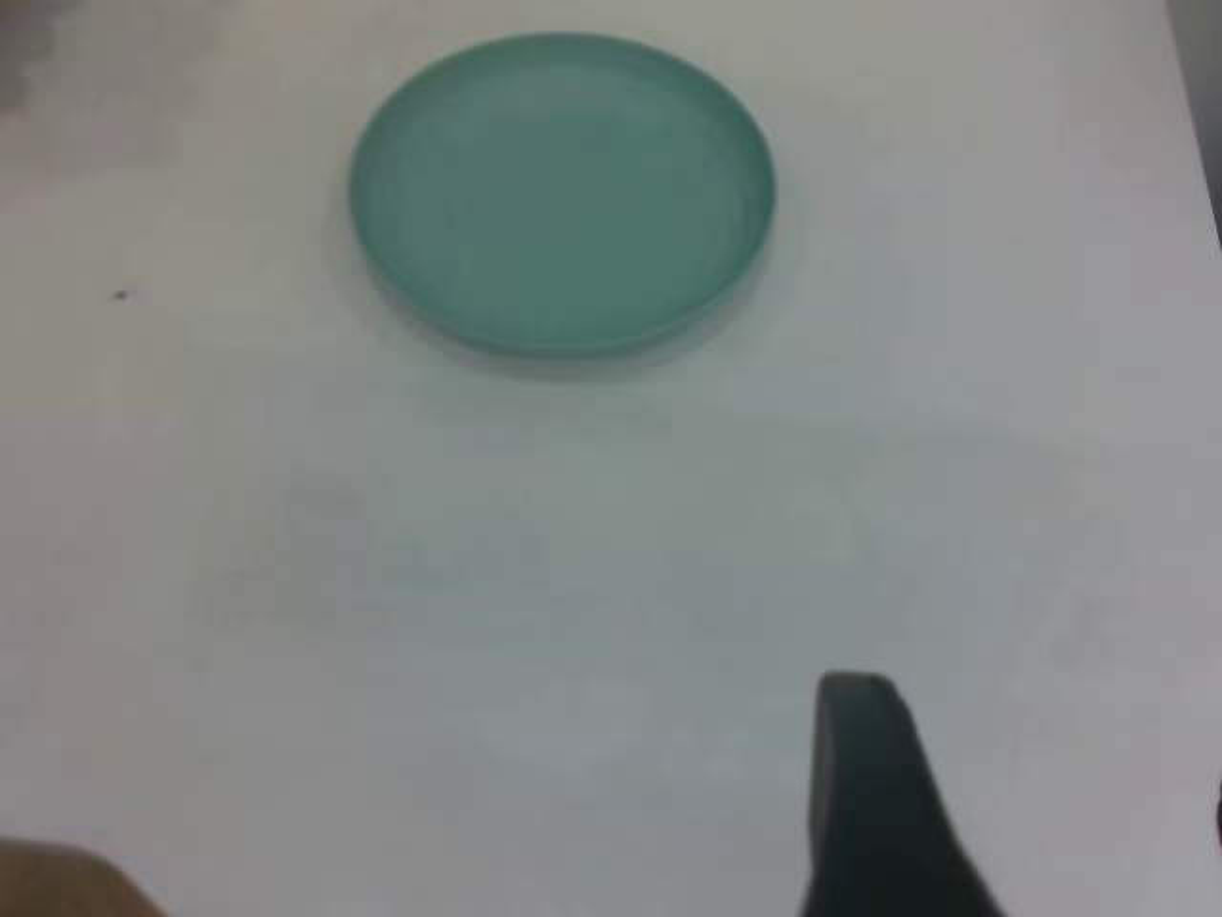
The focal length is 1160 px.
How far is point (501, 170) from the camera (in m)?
0.580
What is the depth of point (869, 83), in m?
0.626
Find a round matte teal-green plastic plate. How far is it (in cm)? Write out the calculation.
Position in the image: (562, 191)
Edge pixels: (352, 195), (774, 195)
Size in the image = 774 − 352 = 422 px
Actual size ≈ 20.3 cm
Depth = focal length × actual size ÷ size in the image = 1160 × 20.3 ÷ 422 = 55.8 cm
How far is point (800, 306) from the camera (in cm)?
54.9
